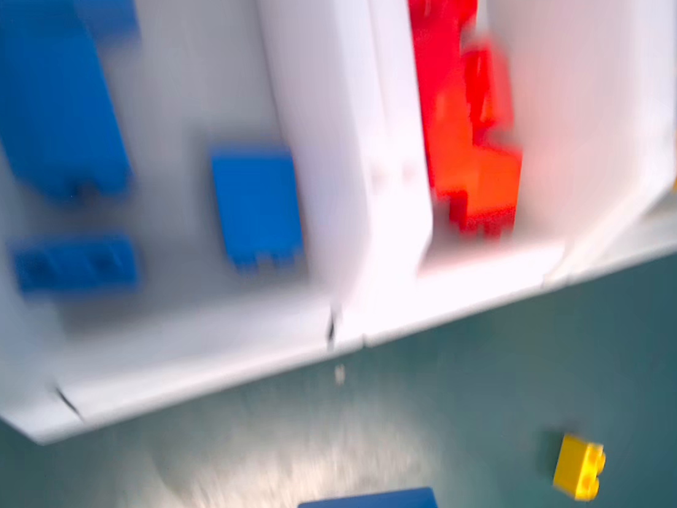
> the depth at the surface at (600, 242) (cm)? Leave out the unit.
18.2
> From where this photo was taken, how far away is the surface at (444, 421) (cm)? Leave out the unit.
22.9
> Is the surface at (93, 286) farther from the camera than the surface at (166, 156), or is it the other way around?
surface at (166, 156)
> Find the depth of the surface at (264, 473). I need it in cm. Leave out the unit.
19.4
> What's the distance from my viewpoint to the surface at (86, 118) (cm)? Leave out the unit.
14.4
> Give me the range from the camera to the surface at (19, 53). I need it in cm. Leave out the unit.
13.9
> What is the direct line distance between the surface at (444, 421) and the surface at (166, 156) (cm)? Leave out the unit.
18.9
